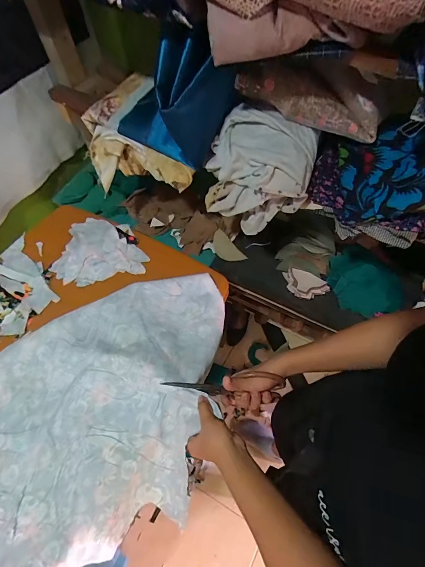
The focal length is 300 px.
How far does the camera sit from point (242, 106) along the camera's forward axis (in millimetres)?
540

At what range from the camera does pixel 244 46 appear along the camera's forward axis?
1.324ft

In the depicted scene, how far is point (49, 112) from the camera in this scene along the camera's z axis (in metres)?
0.864

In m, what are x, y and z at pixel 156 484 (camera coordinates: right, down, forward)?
(-0.094, 0.341, 0.513)

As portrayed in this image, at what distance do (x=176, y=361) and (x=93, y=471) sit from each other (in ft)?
0.668

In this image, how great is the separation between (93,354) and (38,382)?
11.3cm

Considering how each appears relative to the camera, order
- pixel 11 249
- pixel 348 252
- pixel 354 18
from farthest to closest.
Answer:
1. pixel 348 252
2. pixel 11 249
3. pixel 354 18

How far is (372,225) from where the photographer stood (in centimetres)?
51.8

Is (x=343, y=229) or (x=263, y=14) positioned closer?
(x=263, y=14)

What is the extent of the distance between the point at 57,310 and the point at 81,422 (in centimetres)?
23.6

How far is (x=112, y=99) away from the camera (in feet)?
2.056

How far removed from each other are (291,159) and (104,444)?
0.555 meters

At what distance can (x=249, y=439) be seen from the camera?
1106 mm

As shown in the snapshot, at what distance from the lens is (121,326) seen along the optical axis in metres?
0.575

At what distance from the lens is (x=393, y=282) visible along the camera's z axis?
2.472 feet

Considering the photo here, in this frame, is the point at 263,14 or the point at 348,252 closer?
the point at 263,14

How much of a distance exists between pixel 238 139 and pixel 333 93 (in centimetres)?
16.9

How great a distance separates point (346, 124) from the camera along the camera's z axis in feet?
1.643

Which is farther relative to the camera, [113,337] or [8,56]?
[8,56]

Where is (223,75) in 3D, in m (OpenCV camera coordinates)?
(0.020, -0.340, 0.508)

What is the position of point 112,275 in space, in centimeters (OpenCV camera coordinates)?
(-21.6, -1.6, 67.5)

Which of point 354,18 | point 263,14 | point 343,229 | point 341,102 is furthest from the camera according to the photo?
point 343,229

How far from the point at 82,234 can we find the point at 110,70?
0.464 meters
